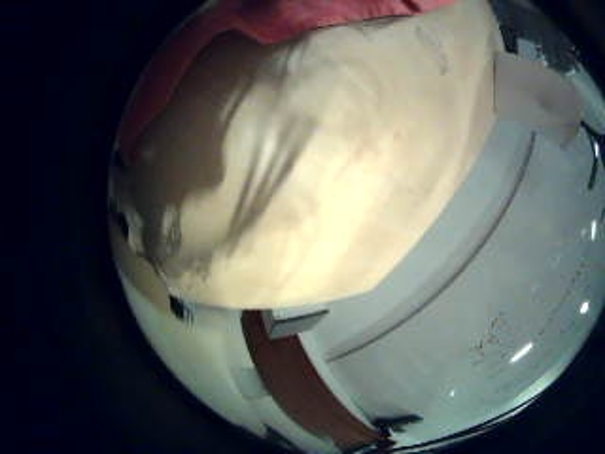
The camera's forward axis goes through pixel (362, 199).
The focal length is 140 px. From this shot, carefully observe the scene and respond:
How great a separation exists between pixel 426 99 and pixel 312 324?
1392mm

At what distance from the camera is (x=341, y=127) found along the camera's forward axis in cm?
8.3

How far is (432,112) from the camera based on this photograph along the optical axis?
0.384 feet

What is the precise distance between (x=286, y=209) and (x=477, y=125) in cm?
31.2

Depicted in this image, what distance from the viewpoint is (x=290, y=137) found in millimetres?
70

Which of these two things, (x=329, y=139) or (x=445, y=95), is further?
(x=445, y=95)

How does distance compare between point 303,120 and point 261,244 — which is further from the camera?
point 261,244

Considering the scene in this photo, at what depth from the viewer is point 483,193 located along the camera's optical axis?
22.69 inches

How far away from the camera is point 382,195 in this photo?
0.143 meters

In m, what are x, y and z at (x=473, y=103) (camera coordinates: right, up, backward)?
(0.168, 0.146, -0.150)

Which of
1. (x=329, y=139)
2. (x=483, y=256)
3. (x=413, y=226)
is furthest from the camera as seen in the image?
(x=483, y=256)

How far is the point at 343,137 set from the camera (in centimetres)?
8.7

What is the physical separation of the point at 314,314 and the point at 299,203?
1060 mm

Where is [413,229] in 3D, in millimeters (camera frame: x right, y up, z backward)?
(91, -54, -246)

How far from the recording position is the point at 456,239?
0.604m

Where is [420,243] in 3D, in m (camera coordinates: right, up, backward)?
(0.306, -0.229, -0.701)

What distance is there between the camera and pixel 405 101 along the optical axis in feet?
0.314

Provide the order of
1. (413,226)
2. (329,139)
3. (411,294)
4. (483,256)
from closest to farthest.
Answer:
(329,139) → (413,226) → (483,256) → (411,294)

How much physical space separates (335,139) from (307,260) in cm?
11.7

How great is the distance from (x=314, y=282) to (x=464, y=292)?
720 mm

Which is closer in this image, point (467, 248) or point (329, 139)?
point (329, 139)

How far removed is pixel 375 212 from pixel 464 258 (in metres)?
0.680

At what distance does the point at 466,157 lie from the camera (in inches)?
8.93
